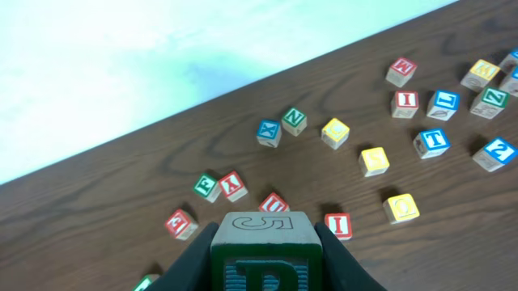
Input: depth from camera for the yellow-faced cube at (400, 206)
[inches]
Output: 13.0 in
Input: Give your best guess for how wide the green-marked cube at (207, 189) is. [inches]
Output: 1.5 in
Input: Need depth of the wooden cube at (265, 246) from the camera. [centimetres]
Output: 6.9 cm
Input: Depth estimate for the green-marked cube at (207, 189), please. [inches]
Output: 15.3 in
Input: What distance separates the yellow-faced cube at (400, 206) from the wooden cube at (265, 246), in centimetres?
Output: 32.0 cm
